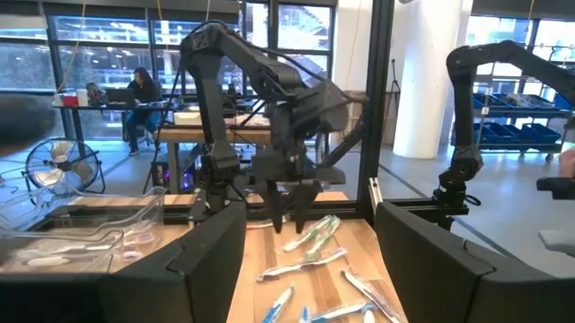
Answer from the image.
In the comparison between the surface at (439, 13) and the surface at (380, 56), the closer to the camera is the surface at (380, 56).
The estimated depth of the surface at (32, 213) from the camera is 61.8 cm.
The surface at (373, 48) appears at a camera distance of 62.6 cm.
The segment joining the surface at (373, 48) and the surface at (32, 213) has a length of 81.4 cm.
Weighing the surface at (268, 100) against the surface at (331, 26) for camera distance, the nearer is the surface at (268, 100).
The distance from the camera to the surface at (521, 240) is 237.4 cm.
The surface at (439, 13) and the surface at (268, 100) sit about 420.4 cm from each other.
